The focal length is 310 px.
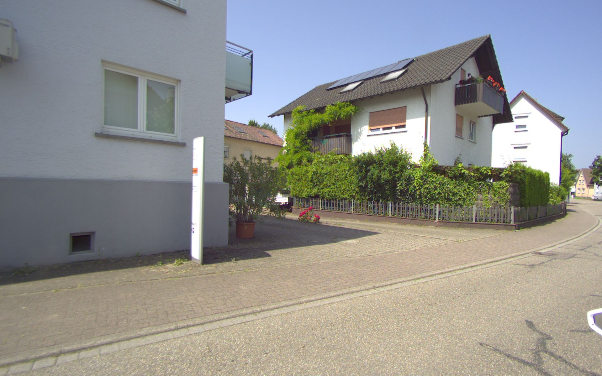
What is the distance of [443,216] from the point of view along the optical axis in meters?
13.3

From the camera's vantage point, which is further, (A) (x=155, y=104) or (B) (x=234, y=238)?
(B) (x=234, y=238)

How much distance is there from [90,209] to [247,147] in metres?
31.1

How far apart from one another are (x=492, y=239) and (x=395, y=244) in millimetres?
3692

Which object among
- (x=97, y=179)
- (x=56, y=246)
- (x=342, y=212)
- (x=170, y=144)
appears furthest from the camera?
(x=342, y=212)

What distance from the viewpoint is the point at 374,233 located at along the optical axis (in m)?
10.1

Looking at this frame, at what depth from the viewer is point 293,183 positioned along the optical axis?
19032 millimetres

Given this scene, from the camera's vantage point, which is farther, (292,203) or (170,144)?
(292,203)

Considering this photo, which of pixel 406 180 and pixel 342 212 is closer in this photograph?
pixel 406 180

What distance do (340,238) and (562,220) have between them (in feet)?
47.7

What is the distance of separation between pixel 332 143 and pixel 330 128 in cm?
401

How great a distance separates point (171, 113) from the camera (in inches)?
264

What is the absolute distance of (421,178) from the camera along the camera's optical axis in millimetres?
13536

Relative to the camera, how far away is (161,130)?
6931 millimetres

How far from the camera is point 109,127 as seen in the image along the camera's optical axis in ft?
19.5

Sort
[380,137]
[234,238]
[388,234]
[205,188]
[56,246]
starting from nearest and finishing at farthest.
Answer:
[56,246], [205,188], [234,238], [388,234], [380,137]

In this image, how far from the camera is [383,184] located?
14.8 metres

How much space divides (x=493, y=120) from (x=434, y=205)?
15256 mm

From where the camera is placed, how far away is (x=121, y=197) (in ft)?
19.3

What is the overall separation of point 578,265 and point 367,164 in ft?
30.3

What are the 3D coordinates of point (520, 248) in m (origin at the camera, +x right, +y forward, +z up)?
(5.88, 8.33, -1.52)

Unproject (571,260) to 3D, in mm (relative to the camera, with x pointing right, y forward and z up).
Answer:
(6144, 7069, -1543)

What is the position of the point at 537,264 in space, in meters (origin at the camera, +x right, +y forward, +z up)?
(5.03, 6.63, -1.53)
